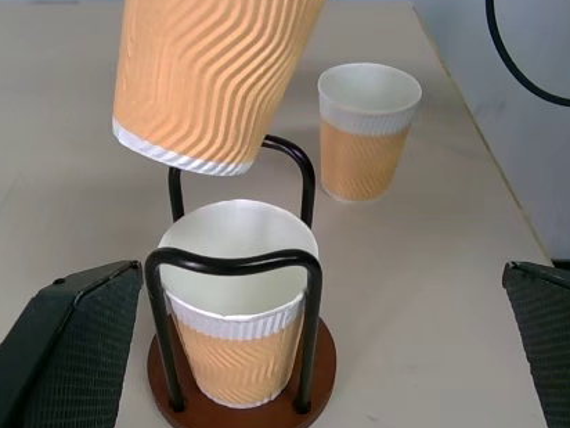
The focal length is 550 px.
- the surface at (169,327) depth estimate: 9 in.
- farther item, the surface at (325,337) vs the surface at (527,294): The surface at (325,337).
- the surface at (509,243) to the surface at (364,92) straight line: 6 in.
- viewer distance to the surface at (455,140): 19 in.
